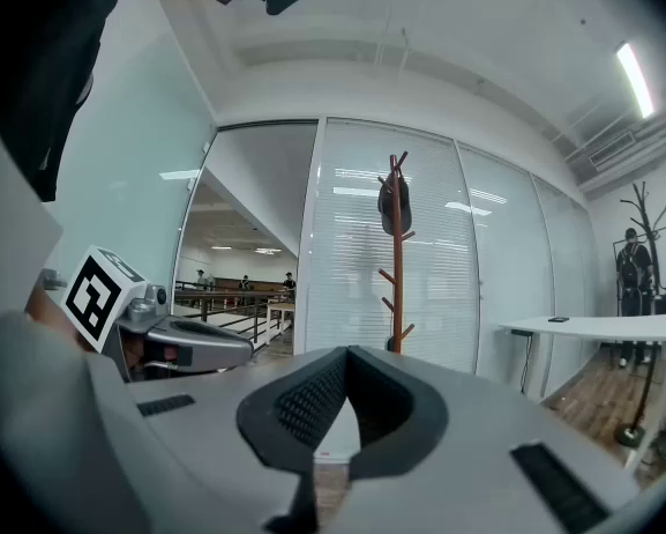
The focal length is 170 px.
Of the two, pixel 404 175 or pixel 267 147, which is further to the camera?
pixel 267 147

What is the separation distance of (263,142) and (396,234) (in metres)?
2.38

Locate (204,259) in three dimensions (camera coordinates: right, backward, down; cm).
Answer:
(-378.5, -455.8, -20.6)

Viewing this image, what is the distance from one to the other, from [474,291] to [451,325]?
26.8 cm

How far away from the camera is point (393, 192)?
2.168 ft

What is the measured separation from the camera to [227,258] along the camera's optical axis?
4.59 m

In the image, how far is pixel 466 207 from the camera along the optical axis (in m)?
0.97

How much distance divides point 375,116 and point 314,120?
473 millimetres

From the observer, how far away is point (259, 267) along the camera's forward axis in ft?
14.97

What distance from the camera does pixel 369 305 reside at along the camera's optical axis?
2.901 feet

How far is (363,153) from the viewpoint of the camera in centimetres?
102.4

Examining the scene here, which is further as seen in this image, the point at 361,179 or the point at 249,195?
the point at 249,195

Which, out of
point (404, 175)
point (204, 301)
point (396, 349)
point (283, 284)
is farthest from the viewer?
point (283, 284)

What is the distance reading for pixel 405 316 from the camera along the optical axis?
0.88m

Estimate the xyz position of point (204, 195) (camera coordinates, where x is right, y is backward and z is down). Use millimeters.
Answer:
(-3186, -3627, -1724)

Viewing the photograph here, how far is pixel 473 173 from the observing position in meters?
1.00

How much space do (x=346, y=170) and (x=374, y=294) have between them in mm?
767

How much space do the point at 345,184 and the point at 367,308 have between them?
727 millimetres

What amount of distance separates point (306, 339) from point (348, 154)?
1.14m

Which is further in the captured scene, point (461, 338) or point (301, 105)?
point (301, 105)

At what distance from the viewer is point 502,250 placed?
2.990ft

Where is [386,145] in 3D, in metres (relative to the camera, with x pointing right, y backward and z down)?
(0.363, -1.039, -0.860)

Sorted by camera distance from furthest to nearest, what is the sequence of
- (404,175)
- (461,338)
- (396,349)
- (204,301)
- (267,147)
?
(267,147), (204,301), (404,175), (461,338), (396,349)
